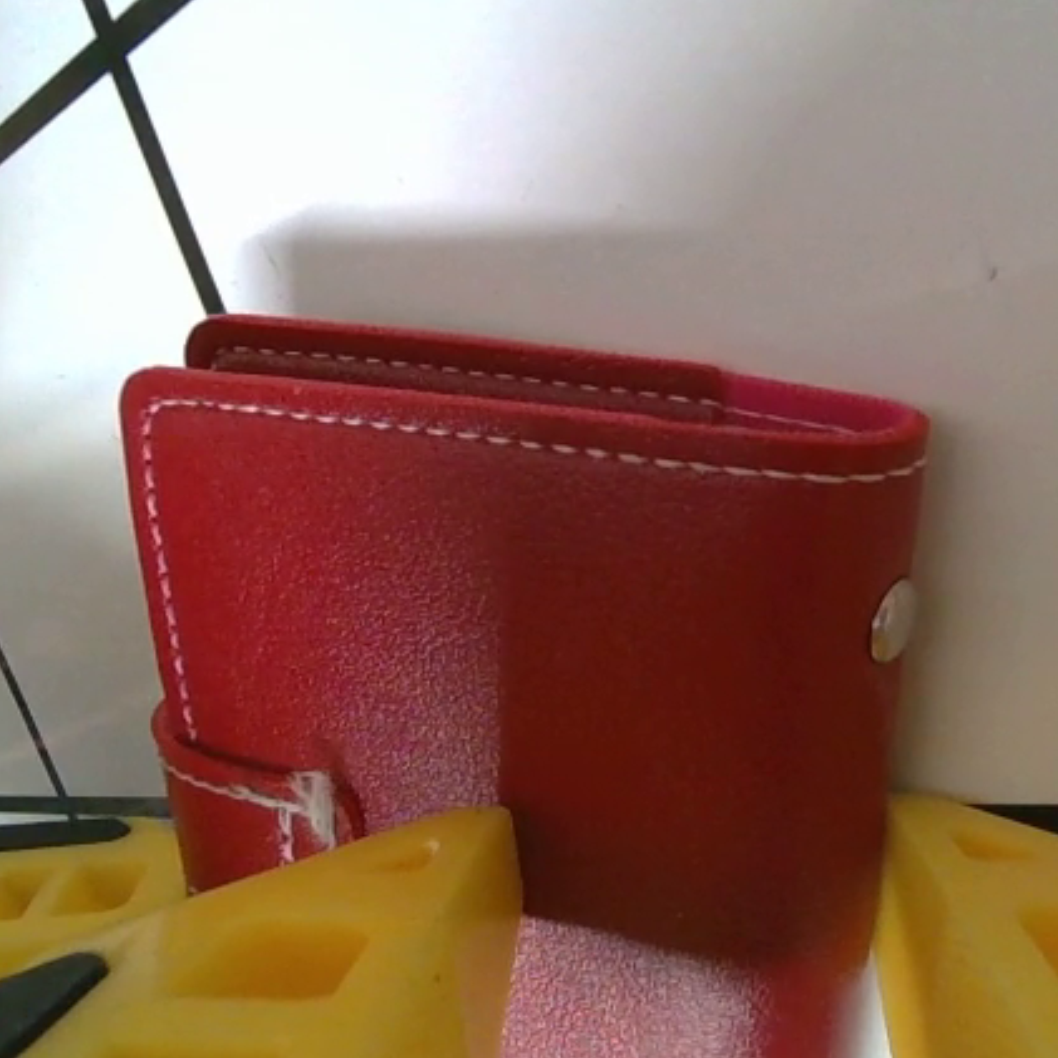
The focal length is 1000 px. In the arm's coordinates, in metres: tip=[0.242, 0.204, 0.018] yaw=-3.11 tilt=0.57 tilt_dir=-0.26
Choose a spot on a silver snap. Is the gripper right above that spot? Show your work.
Silver snap: pixel (898, 611)
Where the gripper would land: (692, 851)
Error right in the image ≈ 0.018 m
Error up in the image ≈ 0.027 m
Image right, in the arm's axes = (cos(yaw), sin(yaw)) = (cos(-3.11), sin(-3.11)) = (-1.000, -0.032)
Image up, in the arm's axes = (-sin(yaw), cos(yaw)) = (0.032, -1.000)
Move = error right · image right + error up · image up = 0.018 · (-1.000, -0.032) + 0.027 · (0.032, -1.000) = (-0.017, -0.028) m
New position = tip + move = (0.242, 0.204) + (-0.017, -0.028) = (0.225, 0.176) m
Length of the move = √((-0.017)² + (-0.028)²) = 0.033 m
Lined up (within 0.02 m)? 0.033 ≥ 0.02, so no
